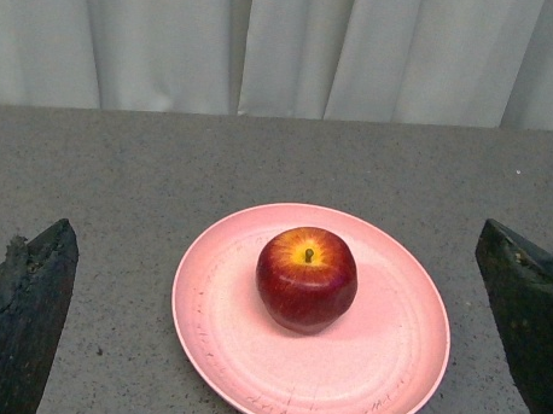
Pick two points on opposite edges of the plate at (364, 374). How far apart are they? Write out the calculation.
True size ≈ 22.3 cm
Edges: (173, 316), (446, 316)
Size in pixels = 446 − 173 = 273 px
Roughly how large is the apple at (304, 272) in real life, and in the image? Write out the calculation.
True size ≈ 7.9 cm
Edges: (284, 231), (330, 324)
Size in pixels = √((330 − 284)² + (324 − 231)²) = 104 px
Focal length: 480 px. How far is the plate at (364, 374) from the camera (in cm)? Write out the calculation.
Distance = focal length × true size ÷ size in pixels = 480 × 22.3 ÷ 273 = 39.2 cm
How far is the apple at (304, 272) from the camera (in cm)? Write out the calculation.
Distance = focal length × true size ÷ size in pixels = 480 × 7.9 ÷ 104 = 36.5 cm
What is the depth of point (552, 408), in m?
0.080
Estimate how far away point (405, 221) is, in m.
0.530
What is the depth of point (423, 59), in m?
0.669
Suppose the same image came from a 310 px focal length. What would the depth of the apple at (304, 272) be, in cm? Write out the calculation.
Distance = focal length × true size ÷ size in pixels = 310 × 7.9 ÷ 104 = 23.5 cm
